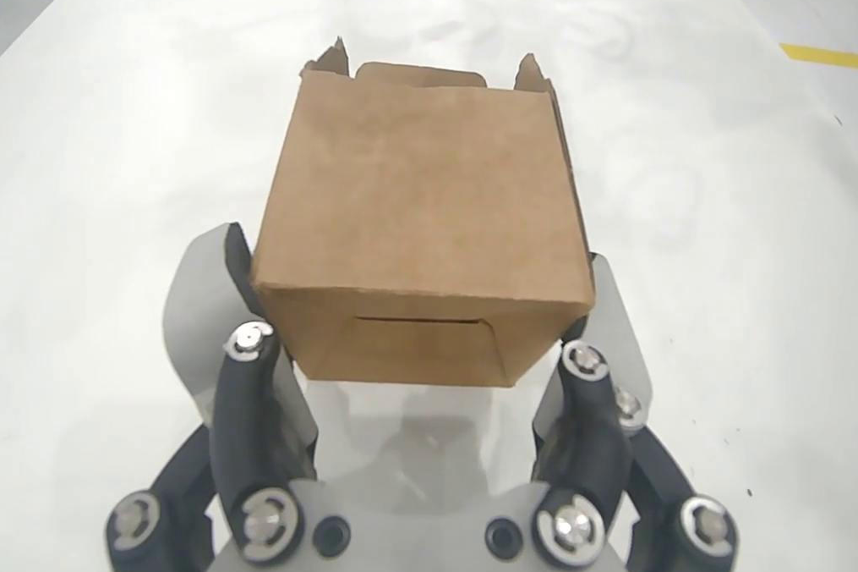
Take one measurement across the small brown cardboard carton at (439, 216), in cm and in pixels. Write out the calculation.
Actual size ≈ 7.5 cm
Opposite edges: (266, 208), (582, 223)
Apparent size = sqrt((582 - 266)^2 + (223 - 208)^2) = 316 px
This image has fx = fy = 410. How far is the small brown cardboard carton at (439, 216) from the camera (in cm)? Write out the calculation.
Distance from the camera = focal length * actual size / apparent size = 410 * 7.5 / 316 = 9.7 cm
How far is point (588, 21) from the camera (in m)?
0.32
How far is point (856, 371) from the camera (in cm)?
16.9
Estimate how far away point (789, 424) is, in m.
0.16
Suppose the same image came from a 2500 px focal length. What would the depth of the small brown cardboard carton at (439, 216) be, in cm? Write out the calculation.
Distance from the camera = focal length * actual size / apparent size = 2500 * 7.5 / 316 = 59.3 cm
